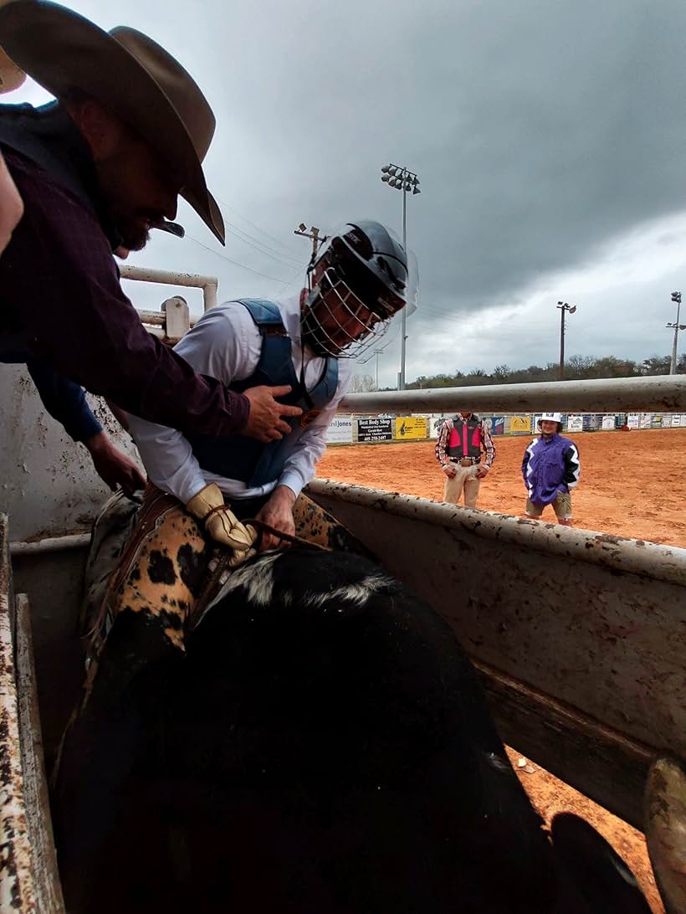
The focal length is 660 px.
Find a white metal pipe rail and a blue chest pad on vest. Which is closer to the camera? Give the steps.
White metal pipe rail: pixel (175, 280), depth ≈ 274.9 cm
Blue chest pad on vest: pixel (268, 374), depth ≈ 160.5 cm
Compare the depths: 160.5 < 274.9
Closer: blue chest pad on vest
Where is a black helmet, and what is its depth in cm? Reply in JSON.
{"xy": [359, 276], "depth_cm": 154.1}
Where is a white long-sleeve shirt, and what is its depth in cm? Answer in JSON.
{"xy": [231, 363], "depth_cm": 158.4}
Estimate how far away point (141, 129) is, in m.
1.188
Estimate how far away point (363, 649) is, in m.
1.153
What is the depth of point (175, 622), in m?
1.399
